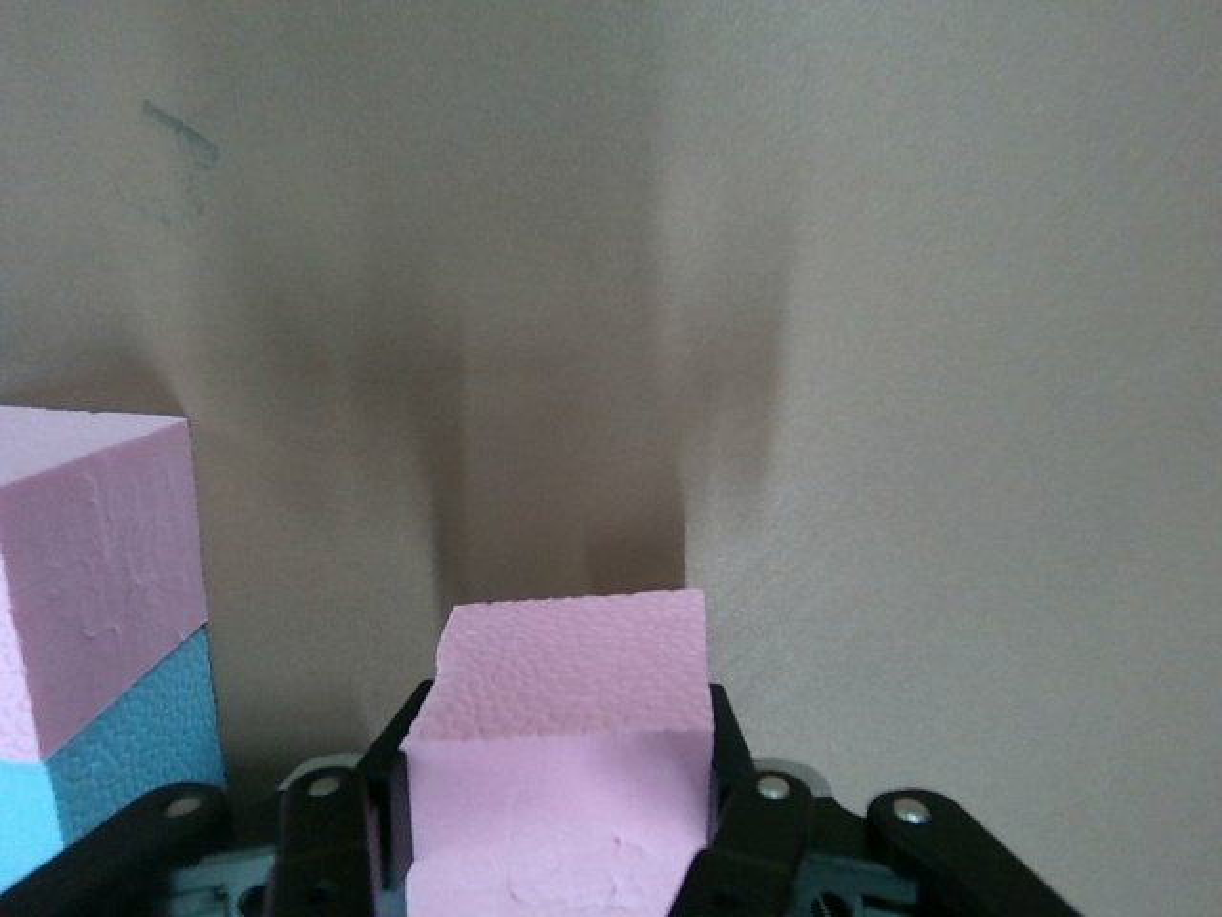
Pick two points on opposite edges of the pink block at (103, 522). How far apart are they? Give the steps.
Real span: about 7.1 cm
Endpoints: (103, 415), (103, 709)
Span in the image = 709 - 415 = 294 px
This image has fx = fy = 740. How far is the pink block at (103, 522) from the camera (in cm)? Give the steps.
Depth = focal length * real span / span in the image = 740 * 7.1 / 294 = 17.9 cm
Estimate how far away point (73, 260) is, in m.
0.184
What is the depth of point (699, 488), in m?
0.192
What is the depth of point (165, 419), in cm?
19.1
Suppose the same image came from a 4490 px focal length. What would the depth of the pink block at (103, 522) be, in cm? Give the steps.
Depth = focal length * real span / span in the image = 4490 * 7.1 / 294 = 108.4 cm
